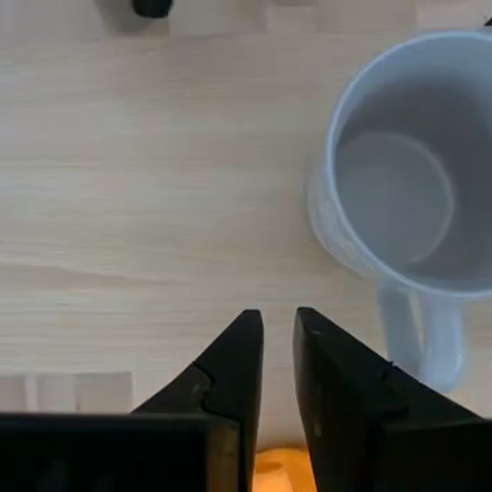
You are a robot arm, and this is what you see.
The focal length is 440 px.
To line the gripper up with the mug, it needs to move 10.7 centimetres to the right.
